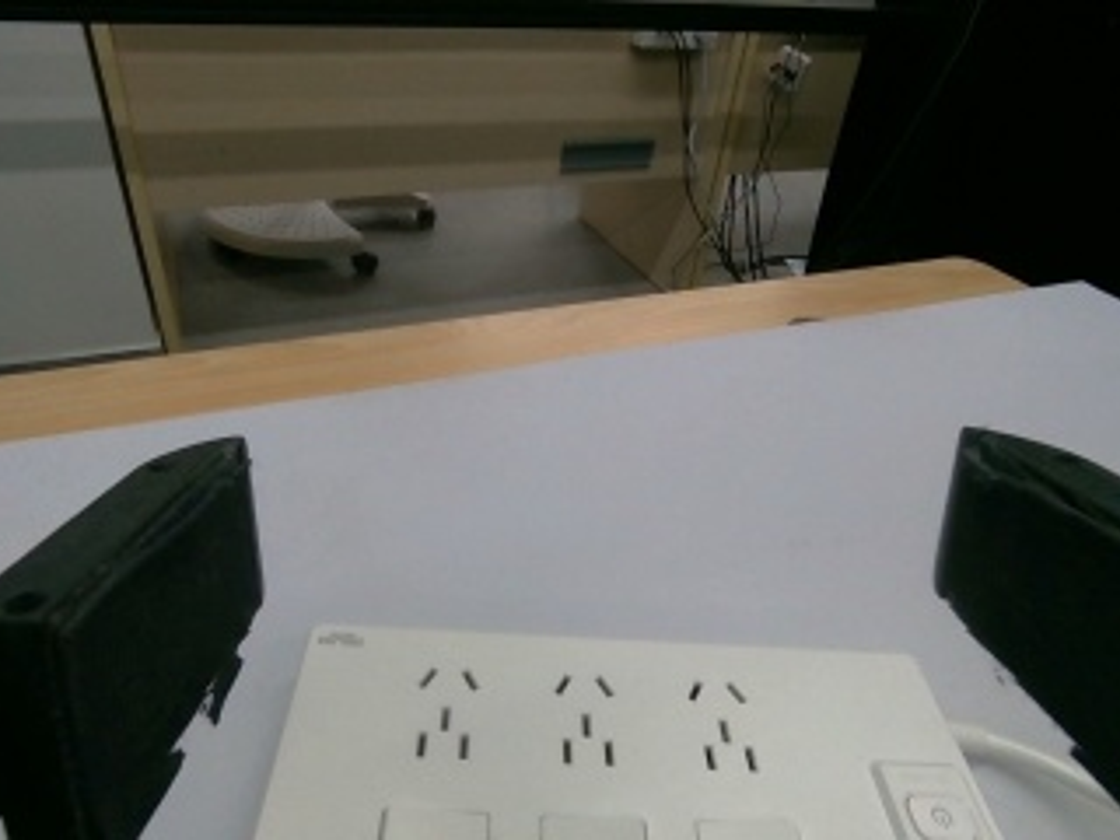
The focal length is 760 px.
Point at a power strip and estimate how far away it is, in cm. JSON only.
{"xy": [470, 736], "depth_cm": 23.2}
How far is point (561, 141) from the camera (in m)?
1.497
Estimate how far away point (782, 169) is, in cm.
168.7
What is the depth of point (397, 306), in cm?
171.0
